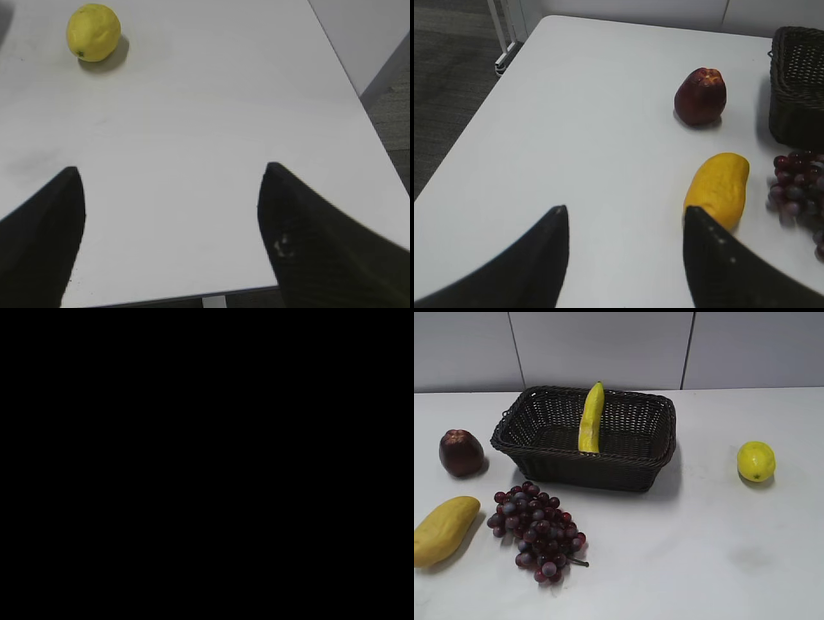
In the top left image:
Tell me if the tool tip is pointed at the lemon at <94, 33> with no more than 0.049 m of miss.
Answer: no
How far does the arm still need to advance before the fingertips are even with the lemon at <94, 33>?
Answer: 29.8 cm
